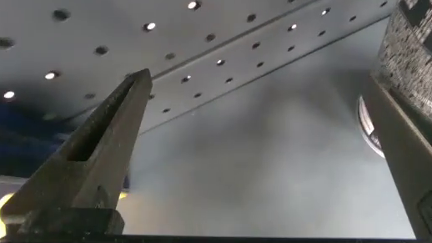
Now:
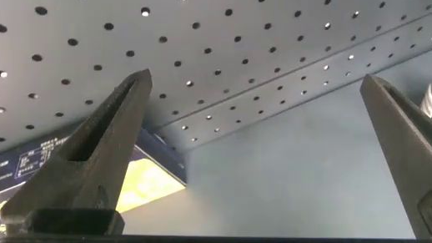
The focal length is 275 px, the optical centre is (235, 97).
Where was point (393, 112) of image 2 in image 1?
on the gripper
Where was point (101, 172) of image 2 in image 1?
on the gripper
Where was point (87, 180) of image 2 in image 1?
on the gripper
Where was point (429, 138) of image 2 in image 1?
on the gripper
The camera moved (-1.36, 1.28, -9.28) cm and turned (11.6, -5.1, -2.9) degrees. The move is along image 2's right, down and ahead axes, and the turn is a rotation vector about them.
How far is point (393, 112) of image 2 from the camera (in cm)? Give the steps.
Match in image 1: it moves with the camera, so can't triangulate
Estimated depth ≈ 10.1 cm
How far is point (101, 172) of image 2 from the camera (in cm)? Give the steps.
Match in image 1: it moves with the camera, so can't triangulate
Estimated depth ≈ 8.2 cm
